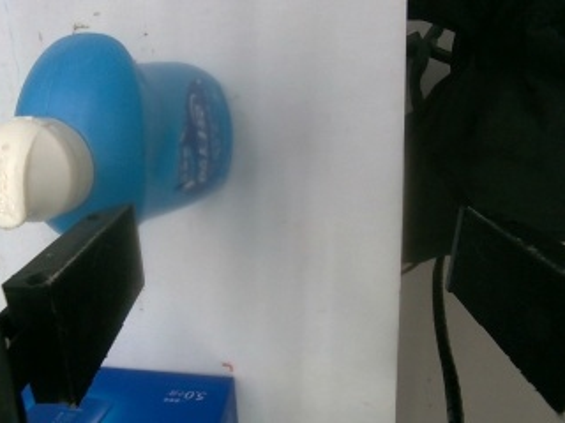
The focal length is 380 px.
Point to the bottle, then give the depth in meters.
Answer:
(138, 140), 0.142 meters

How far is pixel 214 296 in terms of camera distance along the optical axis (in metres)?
0.328

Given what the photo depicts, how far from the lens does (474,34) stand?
42.2 centimetres

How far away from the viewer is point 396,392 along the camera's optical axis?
0.336m

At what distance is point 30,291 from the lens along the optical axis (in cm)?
6.2

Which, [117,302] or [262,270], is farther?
[262,270]

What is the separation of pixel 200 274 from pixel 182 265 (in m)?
0.017

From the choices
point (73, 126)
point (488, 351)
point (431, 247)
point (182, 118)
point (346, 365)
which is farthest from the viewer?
point (488, 351)

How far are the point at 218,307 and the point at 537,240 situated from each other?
28.4cm

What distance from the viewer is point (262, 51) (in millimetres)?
278

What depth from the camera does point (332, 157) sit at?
11.51 inches

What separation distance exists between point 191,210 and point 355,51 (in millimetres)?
173

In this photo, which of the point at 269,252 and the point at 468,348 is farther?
the point at 468,348

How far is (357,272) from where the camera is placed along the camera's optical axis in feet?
1.024

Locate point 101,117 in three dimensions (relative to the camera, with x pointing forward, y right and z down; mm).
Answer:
(131, -64, -33)

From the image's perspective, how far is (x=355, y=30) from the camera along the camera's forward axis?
271 mm

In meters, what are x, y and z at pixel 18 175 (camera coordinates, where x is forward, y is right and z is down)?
(0.107, -0.078, -0.011)

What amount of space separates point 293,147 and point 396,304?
0.496 feet
